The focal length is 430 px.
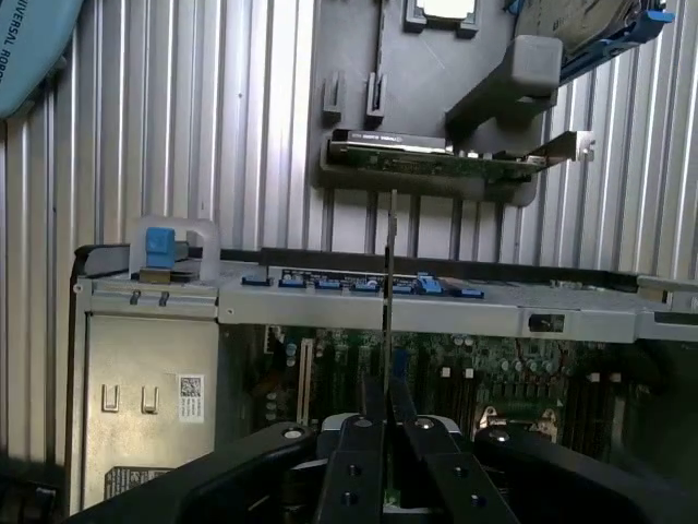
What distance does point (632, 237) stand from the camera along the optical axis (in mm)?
408

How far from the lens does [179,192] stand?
0.374 metres

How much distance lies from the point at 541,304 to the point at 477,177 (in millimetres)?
153

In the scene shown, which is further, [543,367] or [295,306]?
[543,367]

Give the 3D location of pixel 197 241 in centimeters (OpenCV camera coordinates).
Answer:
(-13.2, -2.2, 37.6)

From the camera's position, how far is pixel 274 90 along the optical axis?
0.375 m

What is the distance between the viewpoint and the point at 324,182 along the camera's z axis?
38.0 centimetres

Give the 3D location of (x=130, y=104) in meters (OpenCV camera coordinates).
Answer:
(-0.188, -0.140, 0.367)

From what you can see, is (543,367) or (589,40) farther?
(543,367)

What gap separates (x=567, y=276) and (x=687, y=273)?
13.6 centimetres

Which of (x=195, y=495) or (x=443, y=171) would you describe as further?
(x=443, y=171)

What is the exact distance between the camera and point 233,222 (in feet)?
1.244

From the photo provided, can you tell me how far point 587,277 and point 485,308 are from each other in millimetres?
216

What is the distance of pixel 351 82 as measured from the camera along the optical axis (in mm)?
373

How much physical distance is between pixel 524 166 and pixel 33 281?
417 millimetres

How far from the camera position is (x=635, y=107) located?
1.316ft

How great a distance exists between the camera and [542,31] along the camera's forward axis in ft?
1.078

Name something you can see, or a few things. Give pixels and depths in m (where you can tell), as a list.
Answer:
- ram (392, 294)
- expansion card (436, 162): 0.323 m
